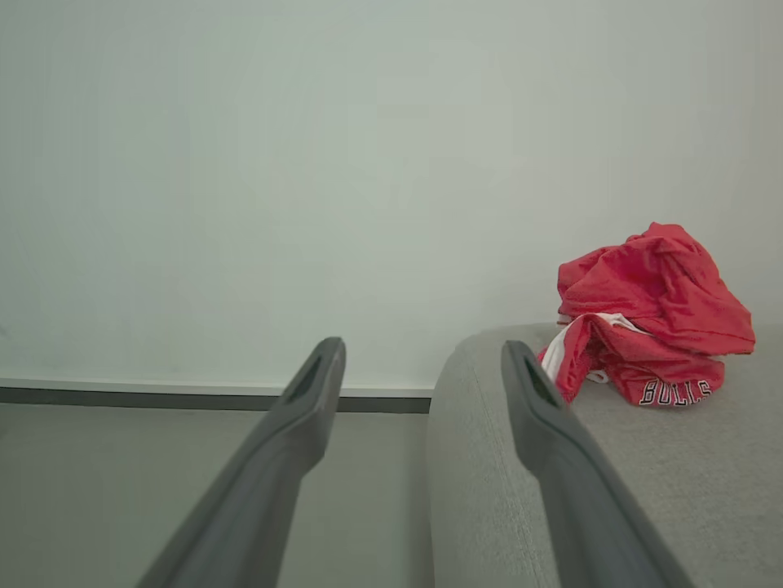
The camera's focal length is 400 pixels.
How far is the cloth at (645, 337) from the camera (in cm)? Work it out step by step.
True span ≈ 16.0 cm
Endpoints: (605, 247), (676, 406)
Span in the image = √((676 - 605)² + (406 - 247)²) = 174 px
Depth = focal length · true span / span in the image = 400 · 16.0 / 174 = 36.8 cm
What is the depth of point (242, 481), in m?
0.07
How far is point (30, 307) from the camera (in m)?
0.76
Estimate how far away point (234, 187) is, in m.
0.69
